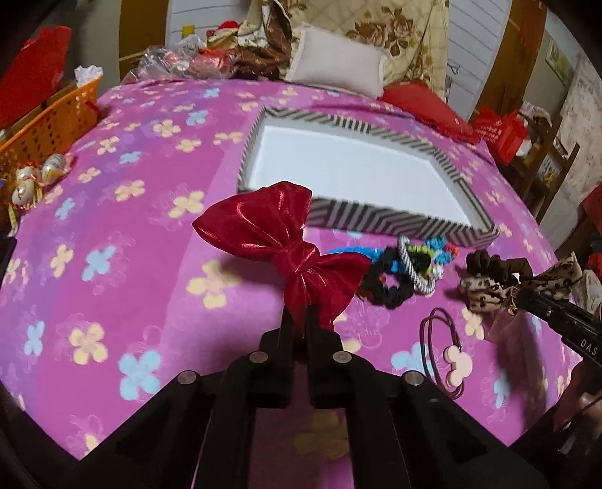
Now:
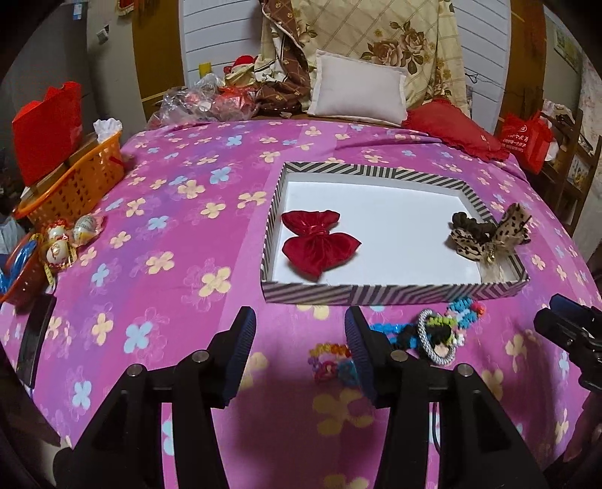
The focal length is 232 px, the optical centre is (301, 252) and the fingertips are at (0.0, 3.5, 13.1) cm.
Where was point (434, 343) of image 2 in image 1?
[415, 269]
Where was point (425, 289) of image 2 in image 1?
[400, 216]
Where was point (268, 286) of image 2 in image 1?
[244, 192]
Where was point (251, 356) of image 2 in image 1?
[222, 270]
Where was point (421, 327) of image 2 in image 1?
[402, 249]
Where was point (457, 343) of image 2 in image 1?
[437, 274]
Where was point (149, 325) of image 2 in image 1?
[112, 249]
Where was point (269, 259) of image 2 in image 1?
[246, 173]
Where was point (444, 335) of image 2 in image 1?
[423, 264]
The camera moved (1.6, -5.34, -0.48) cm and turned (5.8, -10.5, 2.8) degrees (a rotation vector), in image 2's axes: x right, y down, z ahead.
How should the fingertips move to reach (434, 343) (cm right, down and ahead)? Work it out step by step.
In image 1: (415, 269)
Lens distortion: too large to triangulate
Estimated depth ≈ 17.2 cm
Right of the camera ≈ 12.0 cm
Down from the camera ≈ 8.2 cm
From the fingertips = (right, down, depth) - fingertips = (12.0, 8.2, 17.2) - (0.0, 3.5, 13.1) = (12.0, 4.7, 4.1) cm
Between the fingers? no
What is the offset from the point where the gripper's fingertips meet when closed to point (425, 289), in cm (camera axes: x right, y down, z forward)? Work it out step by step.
In image 1: (400, 216)
Lens distortion: too large to triangulate
Estimated depth ≈ 18.8 cm
Right of the camera ≈ 11.4 cm
Down from the camera ≈ 3.4 cm
From the fingertips = (right, down, depth) - fingertips = (11.4, 3.4, 18.8) - (0.0, 3.5, 13.1) = (11.4, -0.1, 5.7) cm
Between the fingers? no
